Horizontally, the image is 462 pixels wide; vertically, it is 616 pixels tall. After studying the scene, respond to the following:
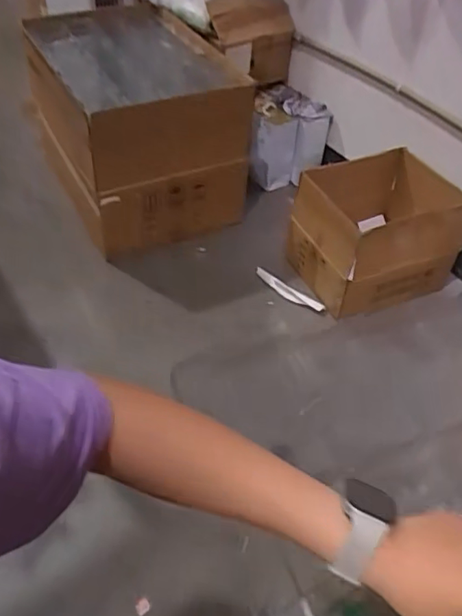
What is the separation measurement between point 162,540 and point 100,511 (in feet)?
0.448

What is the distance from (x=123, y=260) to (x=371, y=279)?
69.2cm

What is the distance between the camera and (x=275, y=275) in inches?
63.16

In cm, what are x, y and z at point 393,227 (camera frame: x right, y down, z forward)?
(38.8, -19.2, 131.8)

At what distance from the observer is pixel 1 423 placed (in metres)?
0.287

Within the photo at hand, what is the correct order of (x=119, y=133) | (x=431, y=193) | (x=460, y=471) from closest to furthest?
(x=460, y=471) < (x=119, y=133) < (x=431, y=193)

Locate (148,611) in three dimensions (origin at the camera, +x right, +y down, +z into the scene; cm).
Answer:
(-14.9, 54.6, 98.5)

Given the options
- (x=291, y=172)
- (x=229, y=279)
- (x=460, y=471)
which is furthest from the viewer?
(x=291, y=172)

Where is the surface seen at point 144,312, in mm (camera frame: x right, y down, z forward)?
(-251, 14, 1592)

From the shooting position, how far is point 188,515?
1.068 metres

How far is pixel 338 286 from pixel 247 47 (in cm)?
71.1

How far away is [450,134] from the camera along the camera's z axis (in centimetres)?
152.6

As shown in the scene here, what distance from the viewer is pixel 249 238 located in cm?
173.3

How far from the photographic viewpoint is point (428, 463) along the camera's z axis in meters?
0.564

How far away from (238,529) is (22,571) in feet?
1.327

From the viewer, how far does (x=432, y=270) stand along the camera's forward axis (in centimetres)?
157.0

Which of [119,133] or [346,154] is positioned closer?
[119,133]

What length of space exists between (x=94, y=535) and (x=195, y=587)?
220 millimetres

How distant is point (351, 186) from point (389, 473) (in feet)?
3.504

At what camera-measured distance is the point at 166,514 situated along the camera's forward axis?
1.077m

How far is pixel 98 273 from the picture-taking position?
1606mm

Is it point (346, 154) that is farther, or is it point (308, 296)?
point (346, 154)

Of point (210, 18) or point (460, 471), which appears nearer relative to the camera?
point (460, 471)
